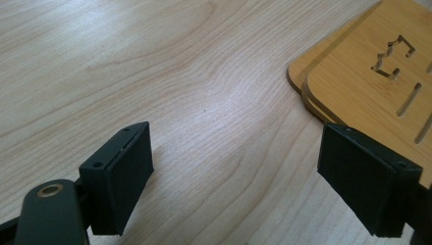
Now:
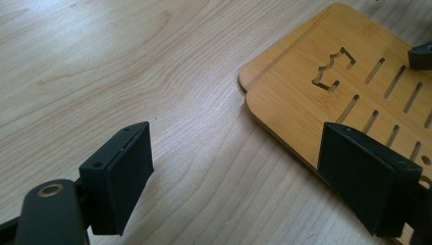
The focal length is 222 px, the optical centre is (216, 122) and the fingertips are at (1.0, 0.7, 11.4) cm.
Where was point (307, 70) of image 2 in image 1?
[365, 57]
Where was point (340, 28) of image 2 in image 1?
[397, 15]
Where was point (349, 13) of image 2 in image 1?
[405, 1]
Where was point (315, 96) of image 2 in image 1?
[375, 83]
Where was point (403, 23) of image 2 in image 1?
out of view
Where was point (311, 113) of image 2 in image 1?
[373, 100]
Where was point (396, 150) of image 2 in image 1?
out of view
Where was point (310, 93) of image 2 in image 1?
[370, 79]
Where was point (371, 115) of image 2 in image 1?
out of view
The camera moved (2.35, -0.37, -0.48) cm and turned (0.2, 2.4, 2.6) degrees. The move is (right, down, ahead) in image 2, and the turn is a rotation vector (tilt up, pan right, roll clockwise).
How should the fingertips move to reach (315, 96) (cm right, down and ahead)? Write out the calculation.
Match in image 1: (375, 83)
Lens distortion: small
With the camera's turn undone = (375, 83) rotated by (-0.2, -2.4, -2.6) degrees = (359, 78)
Disparity in x = 359 - 315 = 44 px
Pixels from centre = 359 - 216 = 143 px
Depth = (focal length × move right - pixels from centre × move ahead) / disparity = (222 × 2.35 - 143 × (-0.48)) / 44 = (521.7 - (-68.64)) / 44 = 590.34 / 44 = 13.4 cm
Right of the camera = (x - centre x) × depth / focal length = (315 - 216) × 13.4 / 222 = 6.0 cm
Down from the camera = (y - centre y) × depth / focal length = (96 - 122) × 13.4 / 222 = -1.6 cm
From the fingertips = (right, down, depth) - fingertips = (6.0, -1.6, 13.4) - (1.0, 0.7, 11.4) = (5.0, -2.3, 2.0) cm
Is that point where the fingertips would close? no
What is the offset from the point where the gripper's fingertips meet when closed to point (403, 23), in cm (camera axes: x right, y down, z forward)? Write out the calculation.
Match in image 1: out of view, so can't triangulate
Depth by eye ≈ 20.3 cm
Right of the camera ≈ 17.4 cm
Down from the camera ≈ -9.1 cm
From the fingertips = (right, down, depth) - fingertips = (17.4, -9.1, 20.3) - (1.0, 0.7, 11.4) = (16.4, -9.8, 8.9) cm
Is that point where the fingertips would close? no
